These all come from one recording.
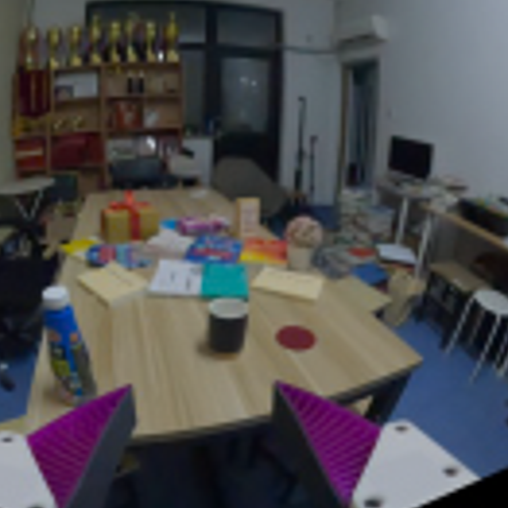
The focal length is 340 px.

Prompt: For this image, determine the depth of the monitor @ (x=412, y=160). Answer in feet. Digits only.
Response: 9.6

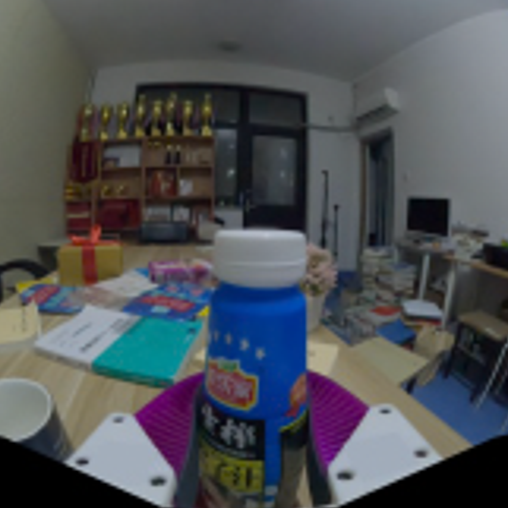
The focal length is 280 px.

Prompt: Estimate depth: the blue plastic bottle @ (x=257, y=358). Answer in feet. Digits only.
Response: 0.3

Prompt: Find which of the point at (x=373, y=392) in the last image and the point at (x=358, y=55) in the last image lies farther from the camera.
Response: point at (x=358, y=55) in the last image

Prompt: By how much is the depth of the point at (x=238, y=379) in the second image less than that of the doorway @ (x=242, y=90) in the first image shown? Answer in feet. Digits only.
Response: 12.0

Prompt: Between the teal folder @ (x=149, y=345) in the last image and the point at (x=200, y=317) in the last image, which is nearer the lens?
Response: teal folder @ (x=149, y=345) in the last image

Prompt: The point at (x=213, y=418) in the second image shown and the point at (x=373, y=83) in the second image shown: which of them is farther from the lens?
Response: point at (x=373, y=83) in the second image shown

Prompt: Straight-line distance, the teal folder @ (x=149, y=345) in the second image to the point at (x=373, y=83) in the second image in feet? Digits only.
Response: 13.2

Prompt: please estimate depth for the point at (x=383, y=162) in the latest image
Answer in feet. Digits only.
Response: 10.9

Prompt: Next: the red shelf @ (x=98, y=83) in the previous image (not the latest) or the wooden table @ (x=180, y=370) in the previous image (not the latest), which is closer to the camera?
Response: wooden table

